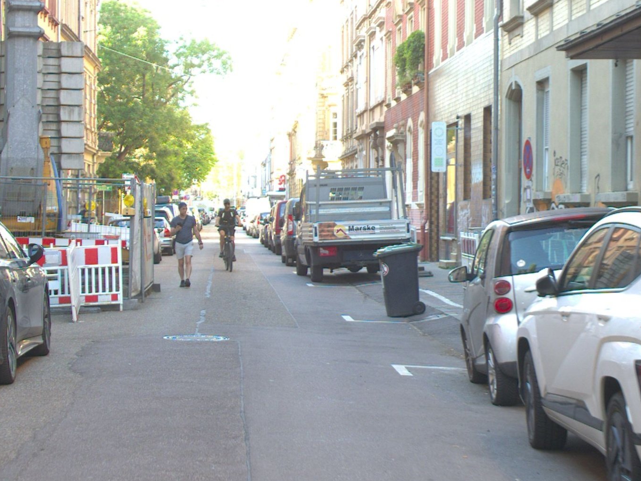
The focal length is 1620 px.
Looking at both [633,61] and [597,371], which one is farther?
[633,61]

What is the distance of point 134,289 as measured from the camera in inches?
963

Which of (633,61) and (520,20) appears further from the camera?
(520,20)

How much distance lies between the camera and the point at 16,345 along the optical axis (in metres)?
14.0

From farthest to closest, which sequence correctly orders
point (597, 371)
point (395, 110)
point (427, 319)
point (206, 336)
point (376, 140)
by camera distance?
point (376, 140) > point (395, 110) > point (427, 319) > point (206, 336) > point (597, 371)

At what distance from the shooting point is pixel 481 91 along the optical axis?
38.5m

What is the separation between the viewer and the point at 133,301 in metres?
24.7

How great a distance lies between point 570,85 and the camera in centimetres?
2791

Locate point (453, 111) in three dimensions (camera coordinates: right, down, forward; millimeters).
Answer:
(3579, -3445, 43727)

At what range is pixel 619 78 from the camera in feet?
80.0

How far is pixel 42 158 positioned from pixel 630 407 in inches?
769

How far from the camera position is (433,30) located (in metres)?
46.7

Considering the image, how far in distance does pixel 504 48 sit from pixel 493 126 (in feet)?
7.43

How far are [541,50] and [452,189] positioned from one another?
1457 cm

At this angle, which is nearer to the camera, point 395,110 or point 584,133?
point 584,133

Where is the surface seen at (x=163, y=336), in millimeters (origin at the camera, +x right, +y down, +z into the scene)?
(-1815, 1104, 18763)

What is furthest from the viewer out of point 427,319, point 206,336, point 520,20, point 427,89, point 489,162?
point 427,89

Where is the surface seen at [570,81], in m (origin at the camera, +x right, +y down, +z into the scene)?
(4.32, -2.74, 27.98)

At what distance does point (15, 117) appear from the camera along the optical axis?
1139 inches

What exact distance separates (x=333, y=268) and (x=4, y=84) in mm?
9283

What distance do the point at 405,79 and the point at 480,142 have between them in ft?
61.5

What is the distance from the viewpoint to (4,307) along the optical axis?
1378 cm

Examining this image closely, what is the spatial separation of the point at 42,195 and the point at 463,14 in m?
17.9
